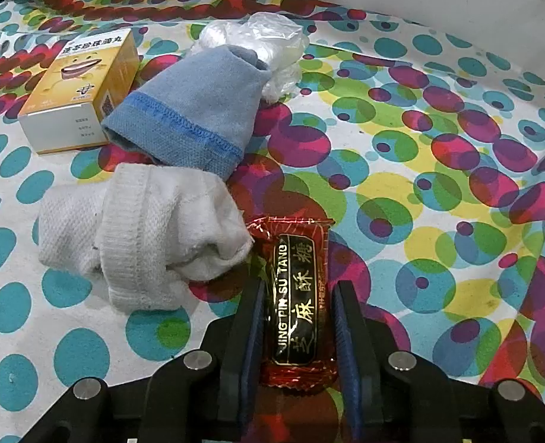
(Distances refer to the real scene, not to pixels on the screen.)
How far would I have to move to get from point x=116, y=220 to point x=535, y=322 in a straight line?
15.9 cm
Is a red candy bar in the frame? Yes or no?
Yes
